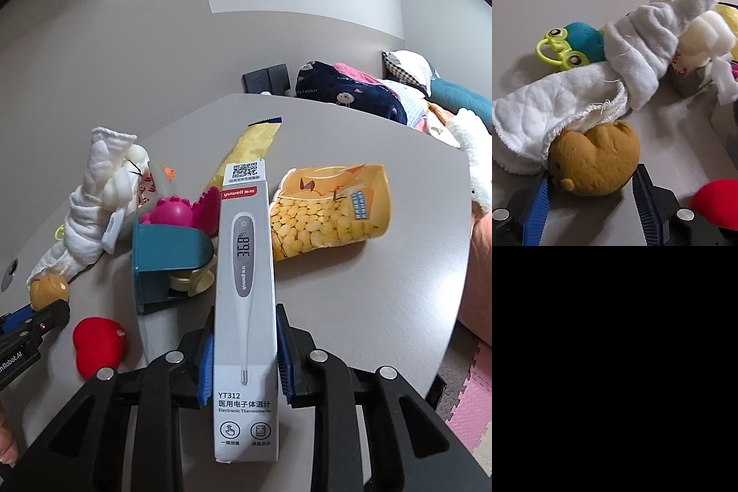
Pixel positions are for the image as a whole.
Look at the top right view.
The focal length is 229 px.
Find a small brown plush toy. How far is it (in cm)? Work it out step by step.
Position in the image: (593, 144)
Edge pixels: (549, 169), (640, 152)
Apparent span = √((640 - 549)² + (169 - 152)²) = 93 px
Actual span ≈ 4.8 cm
Depth = focal length · actual span / apparent span = 229 · 4.8 / 93 = 11.8 cm
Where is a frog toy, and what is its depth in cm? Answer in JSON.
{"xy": [575, 44], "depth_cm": 16.1}
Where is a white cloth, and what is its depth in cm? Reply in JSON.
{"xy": [593, 96], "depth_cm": 13.6}
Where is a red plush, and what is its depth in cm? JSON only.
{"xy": [726, 203], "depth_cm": 10.8}
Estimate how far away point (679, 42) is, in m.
0.154
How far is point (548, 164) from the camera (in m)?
0.116
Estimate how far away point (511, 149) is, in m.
0.118
